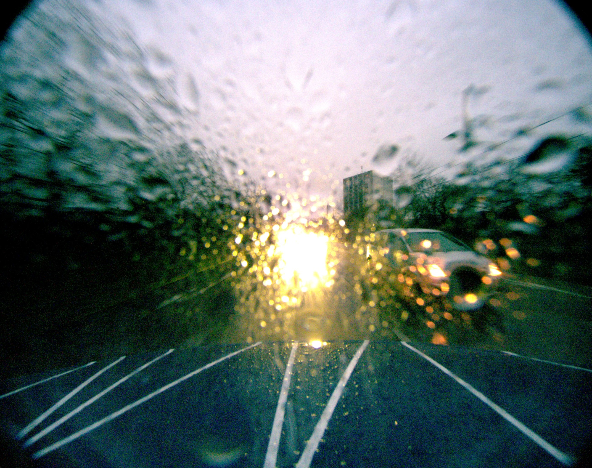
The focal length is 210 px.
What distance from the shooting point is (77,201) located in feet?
38.5

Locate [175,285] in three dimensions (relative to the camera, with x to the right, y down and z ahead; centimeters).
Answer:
(-439, 179, 752)

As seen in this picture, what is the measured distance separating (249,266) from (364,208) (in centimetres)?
1831

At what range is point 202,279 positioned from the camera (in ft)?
27.7

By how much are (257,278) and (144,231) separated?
36.1 feet

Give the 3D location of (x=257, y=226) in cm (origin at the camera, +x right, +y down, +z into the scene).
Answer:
(-798, -198, 4194)

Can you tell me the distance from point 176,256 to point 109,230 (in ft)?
12.0

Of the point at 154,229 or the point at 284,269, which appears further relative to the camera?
the point at 154,229

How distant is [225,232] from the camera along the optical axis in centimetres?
2776

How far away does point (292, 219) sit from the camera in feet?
195

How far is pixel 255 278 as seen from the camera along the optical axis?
819 centimetres

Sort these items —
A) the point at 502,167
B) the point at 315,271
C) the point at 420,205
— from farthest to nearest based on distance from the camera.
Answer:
the point at 420,205 > the point at 502,167 > the point at 315,271

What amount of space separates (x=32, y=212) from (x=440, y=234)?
55.9m

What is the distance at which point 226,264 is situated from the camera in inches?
502

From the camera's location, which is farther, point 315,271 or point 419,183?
point 419,183

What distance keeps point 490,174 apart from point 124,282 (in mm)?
42786

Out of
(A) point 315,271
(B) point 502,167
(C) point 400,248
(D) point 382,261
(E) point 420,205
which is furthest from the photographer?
(E) point 420,205

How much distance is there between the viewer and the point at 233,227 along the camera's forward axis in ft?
95.9

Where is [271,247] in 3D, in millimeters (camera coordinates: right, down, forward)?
(-3400, 1468, 27622)

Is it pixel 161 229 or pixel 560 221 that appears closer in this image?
pixel 161 229

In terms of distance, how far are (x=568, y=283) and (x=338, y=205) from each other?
2844 centimetres

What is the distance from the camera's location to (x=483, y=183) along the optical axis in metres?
30.2

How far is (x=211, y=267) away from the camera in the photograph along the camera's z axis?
36.1 feet
